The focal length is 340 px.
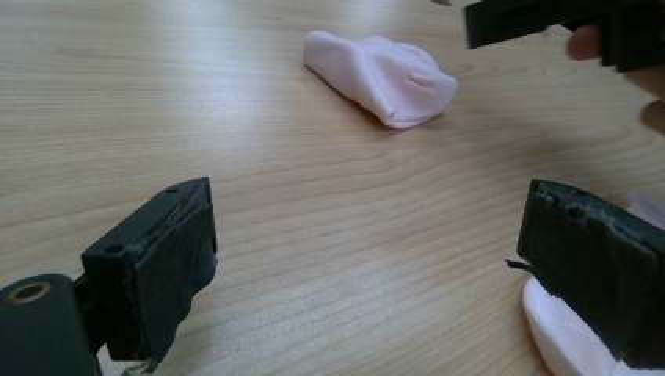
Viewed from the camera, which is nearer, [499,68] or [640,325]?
[640,325]

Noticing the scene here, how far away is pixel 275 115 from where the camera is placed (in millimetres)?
184

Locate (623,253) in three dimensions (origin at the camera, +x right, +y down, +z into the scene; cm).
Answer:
(5.5, 1.2, 6.4)

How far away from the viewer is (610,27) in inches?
6.87

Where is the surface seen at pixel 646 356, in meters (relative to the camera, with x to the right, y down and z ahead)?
(0.057, 0.030, 0.061)

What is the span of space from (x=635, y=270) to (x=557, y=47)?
0.493m

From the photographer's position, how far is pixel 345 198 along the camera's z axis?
158 millimetres

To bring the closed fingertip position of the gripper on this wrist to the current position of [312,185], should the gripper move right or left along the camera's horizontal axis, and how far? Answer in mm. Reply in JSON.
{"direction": "left", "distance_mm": 19}

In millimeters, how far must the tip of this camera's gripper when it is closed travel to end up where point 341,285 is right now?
34

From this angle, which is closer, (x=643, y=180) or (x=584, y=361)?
(x=584, y=361)

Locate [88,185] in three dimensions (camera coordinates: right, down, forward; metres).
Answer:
(-0.091, -0.001, 0.126)

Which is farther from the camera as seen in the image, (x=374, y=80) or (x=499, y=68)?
(x=499, y=68)

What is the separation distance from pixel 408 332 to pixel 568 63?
0.437 m

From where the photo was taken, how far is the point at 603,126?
0.308 metres

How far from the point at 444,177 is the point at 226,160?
0.116 m

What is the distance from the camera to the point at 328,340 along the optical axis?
113 mm

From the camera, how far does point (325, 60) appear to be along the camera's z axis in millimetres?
214

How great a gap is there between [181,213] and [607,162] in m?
0.311

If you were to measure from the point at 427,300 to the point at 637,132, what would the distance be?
0.331 metres

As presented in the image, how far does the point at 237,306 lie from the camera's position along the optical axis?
0.112 m

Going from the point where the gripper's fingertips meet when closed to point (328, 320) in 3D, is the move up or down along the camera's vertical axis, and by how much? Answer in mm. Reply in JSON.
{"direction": "down", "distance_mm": 38}

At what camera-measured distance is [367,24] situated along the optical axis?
1.010ft

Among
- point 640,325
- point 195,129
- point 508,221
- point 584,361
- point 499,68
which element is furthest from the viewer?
point 499,68

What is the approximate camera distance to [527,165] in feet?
0.736

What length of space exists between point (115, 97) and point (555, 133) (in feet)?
0.984

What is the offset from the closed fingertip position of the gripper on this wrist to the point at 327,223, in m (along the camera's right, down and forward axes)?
(-0.012, 0.007, 0.032)

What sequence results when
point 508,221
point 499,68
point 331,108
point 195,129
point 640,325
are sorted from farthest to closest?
1. point 499,68
2. point 331,108
3. point 508,221
4. point 195,129
5. point 640,325
